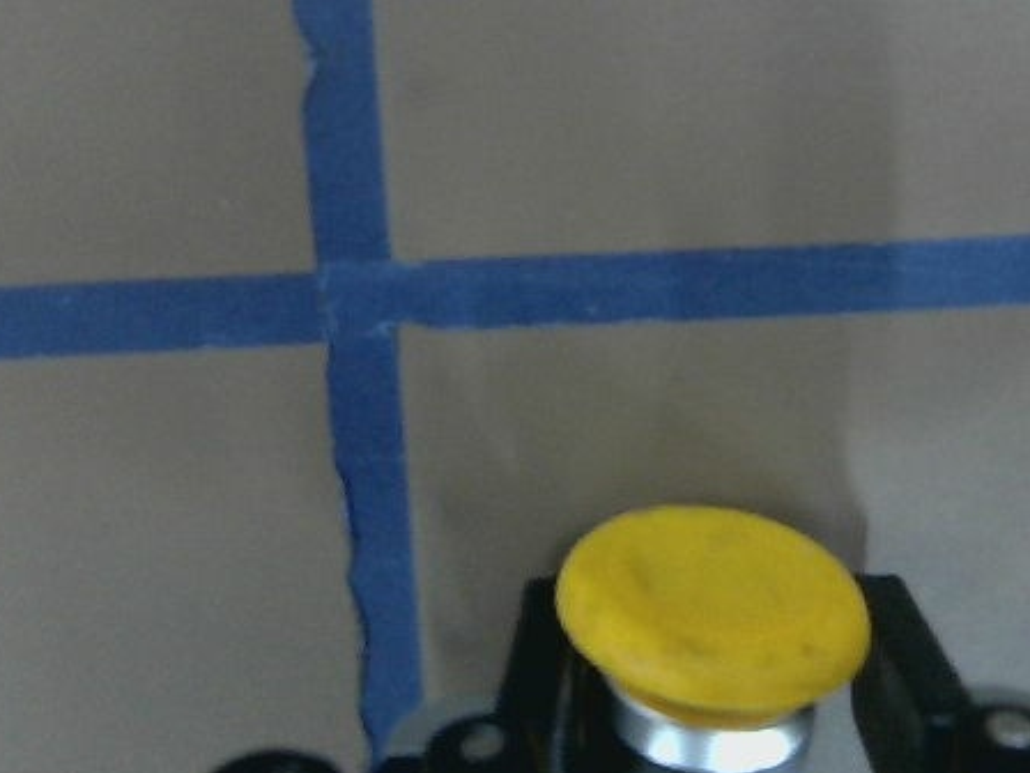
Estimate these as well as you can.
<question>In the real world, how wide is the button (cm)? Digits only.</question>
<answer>3.8</answer>
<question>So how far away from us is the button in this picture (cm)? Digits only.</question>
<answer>13.2</answer>
